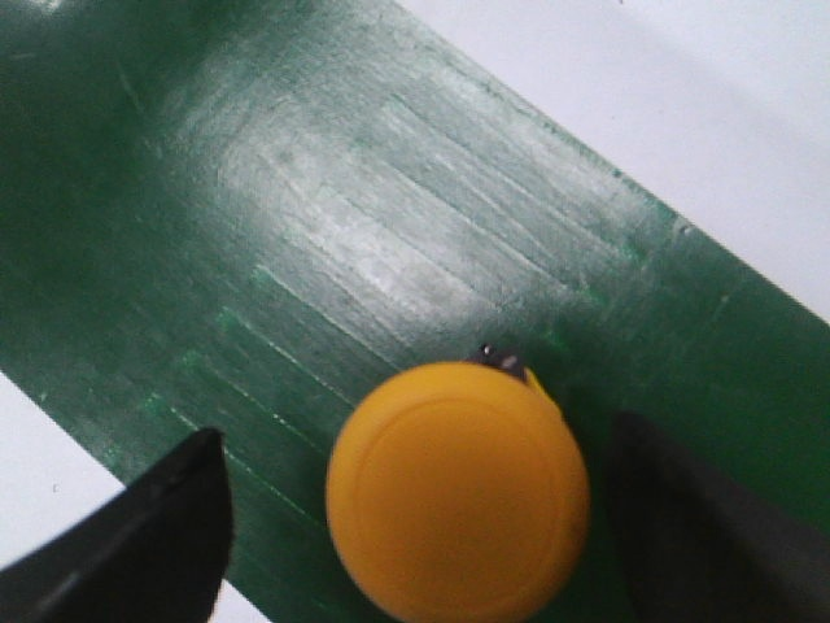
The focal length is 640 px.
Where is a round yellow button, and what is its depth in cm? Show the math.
Position in the image: (457, 489)
Edge pixels: (327, 492), (588, 492)
Size in pixels = 588 - 327 = 261 px
Actual size ≈ 4.5 cm
Depth = focal length · actual size / size in pixels = 640 · 4.5 / 261 = 11.0 cm
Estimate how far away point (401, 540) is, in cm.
10.5
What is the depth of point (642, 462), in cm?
9.8
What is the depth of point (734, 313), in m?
0.158
